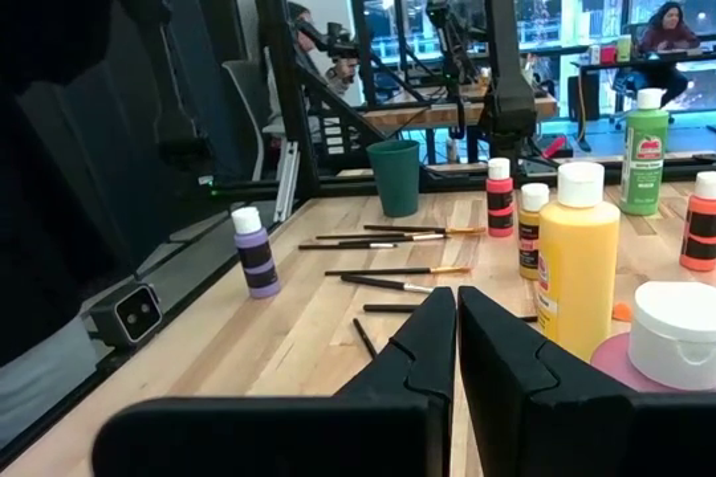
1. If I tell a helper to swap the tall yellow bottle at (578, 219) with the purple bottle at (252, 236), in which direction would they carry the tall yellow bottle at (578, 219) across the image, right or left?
Left
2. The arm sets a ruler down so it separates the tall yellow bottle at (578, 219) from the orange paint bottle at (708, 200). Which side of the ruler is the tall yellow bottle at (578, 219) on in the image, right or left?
Left
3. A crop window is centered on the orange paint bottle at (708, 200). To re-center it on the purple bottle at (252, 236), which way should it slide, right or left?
Left
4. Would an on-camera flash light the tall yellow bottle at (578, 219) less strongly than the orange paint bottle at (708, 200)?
No
